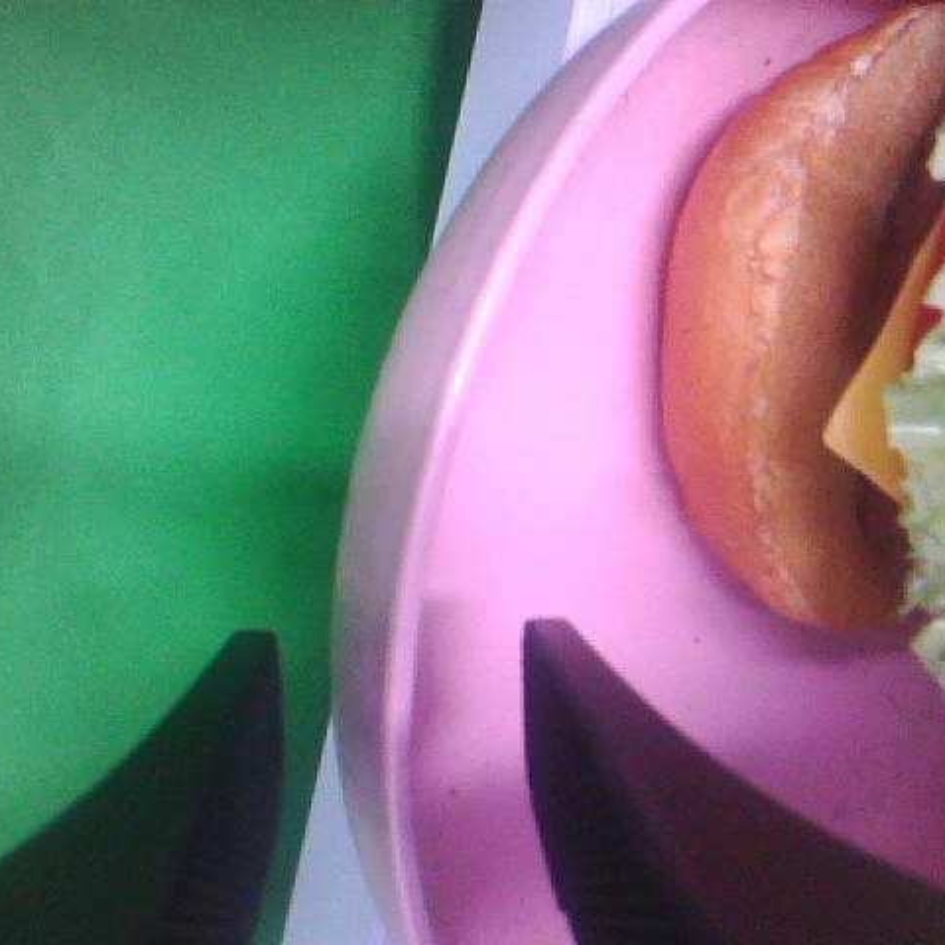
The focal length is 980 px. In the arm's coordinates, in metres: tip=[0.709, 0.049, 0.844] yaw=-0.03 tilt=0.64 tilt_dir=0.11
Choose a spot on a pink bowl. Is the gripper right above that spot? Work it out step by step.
Pink bowl: at (518, 451)
Going straight down, the gripper lands at: (128, 508)
Error right in the picture ≈ 0.038 m
Error up in the picture ≈ 0.019 m
Picture right, in the arm's axes = (cos(yaw), sin(yaw)) = (cos(-0.03), sin(-0.03)) = (1.000, -0.030)
Picture up, in the arm's axes = (-sin(yaw), cos(yaw)) = (0.030, 1.000)
Move = error right · picture right + error up · picture up = 0.038 · (1.000, -0.030) + 0.019 · (0.030, 1.000) = (0.039, 0.018) m
Goal = tip + move = (0.709, 0.049) + (0.039, 0.018) = (0.748, 0.067) m
Length of the move = √(0.039² + 0.018²) = 0.043 m
Lined up (within 0.02 m)? 0.043 ≥ 0.02, so no
